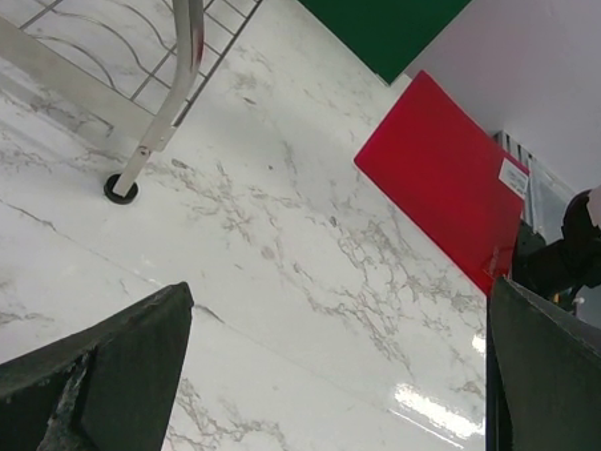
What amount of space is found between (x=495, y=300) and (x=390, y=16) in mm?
615

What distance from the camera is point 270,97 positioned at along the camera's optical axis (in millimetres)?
567

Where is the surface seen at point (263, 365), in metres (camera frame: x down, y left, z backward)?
(0.108, 0.028, -0.406)

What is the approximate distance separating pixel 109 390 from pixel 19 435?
26 mm

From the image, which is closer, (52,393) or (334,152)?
(52,393)

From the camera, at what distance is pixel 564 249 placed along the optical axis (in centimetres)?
63.0

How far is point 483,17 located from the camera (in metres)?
0.761

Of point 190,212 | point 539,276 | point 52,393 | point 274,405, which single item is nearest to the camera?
point 52,393

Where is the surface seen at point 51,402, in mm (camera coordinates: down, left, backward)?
(27, 38, -81)

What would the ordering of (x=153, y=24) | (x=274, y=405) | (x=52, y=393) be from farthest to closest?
1. (x=153, y=24)
2. (x=274, y=405)
3. (x=52, y=393)

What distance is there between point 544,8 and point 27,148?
0.700m

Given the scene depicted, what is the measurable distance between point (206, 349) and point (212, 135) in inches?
8.05

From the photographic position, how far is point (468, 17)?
30.16 inches

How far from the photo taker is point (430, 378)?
500 mm

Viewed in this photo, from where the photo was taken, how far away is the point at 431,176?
0.673m

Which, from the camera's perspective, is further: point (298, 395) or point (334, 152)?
point (334, 152)

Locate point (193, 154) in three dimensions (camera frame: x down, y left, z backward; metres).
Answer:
(-0.062, 0.093, -0.468)

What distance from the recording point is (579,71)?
0.785m

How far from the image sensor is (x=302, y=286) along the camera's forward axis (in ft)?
1.526

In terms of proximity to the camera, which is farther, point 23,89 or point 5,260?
point 23,89

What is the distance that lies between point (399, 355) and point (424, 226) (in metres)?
0.181

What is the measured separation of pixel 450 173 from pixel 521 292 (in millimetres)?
605

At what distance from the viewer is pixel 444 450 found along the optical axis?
0.466m
